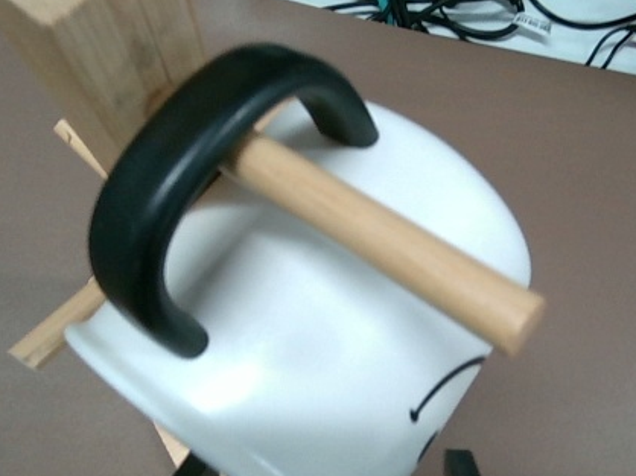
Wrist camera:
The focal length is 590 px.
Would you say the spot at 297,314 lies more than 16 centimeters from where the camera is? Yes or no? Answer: No.
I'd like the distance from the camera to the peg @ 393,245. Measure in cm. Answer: 9.3 centimeters.
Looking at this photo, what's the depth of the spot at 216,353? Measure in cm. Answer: 11.3 centimeters.
